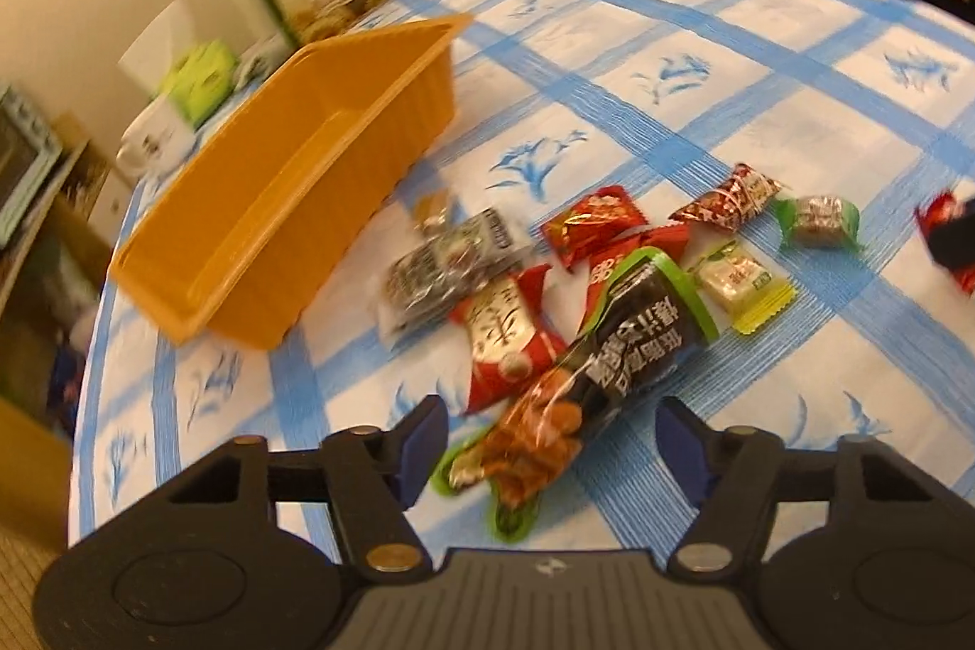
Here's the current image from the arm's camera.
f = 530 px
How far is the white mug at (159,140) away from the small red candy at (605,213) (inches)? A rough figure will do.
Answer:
24
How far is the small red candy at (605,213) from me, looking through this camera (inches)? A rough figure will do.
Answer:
9
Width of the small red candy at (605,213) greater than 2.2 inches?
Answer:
no
